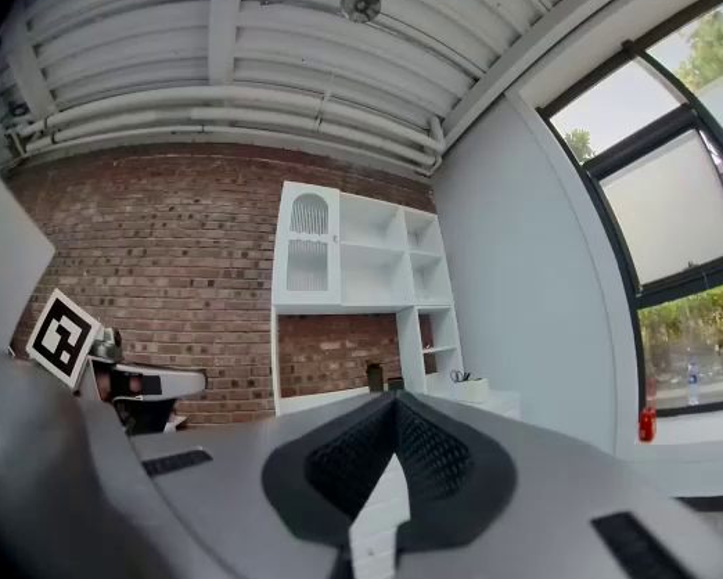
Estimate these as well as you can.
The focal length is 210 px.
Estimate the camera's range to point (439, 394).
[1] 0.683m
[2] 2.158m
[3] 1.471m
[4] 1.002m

[4] 1.002m

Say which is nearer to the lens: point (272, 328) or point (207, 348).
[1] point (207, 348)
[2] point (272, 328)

[2] point (272, 328)

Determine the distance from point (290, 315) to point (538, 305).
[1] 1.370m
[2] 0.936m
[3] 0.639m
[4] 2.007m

[1] 1.370m

